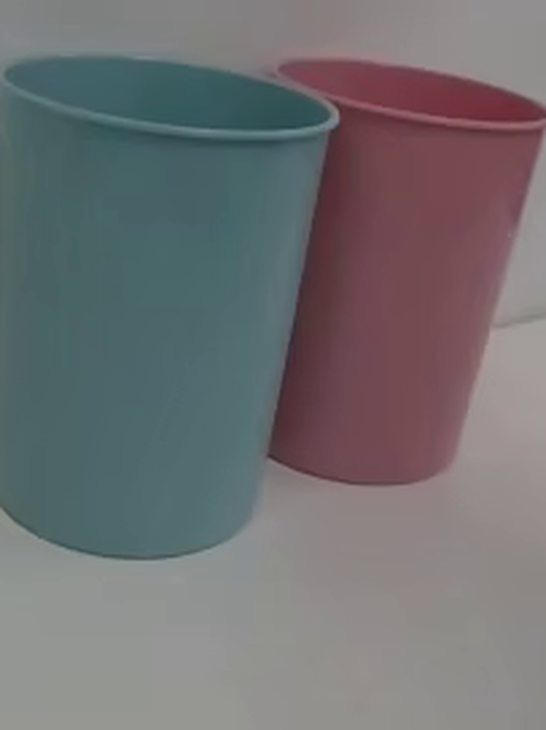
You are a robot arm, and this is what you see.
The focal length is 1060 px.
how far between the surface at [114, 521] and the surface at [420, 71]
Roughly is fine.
36 cm

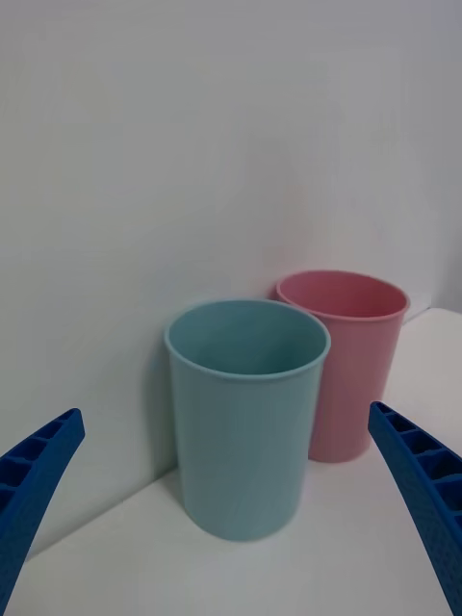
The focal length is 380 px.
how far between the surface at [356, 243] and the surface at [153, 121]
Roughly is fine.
41 cm

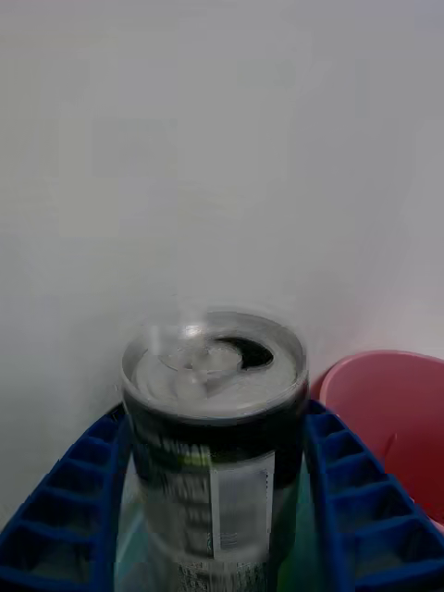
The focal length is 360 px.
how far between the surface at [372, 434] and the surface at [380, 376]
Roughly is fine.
7 cm

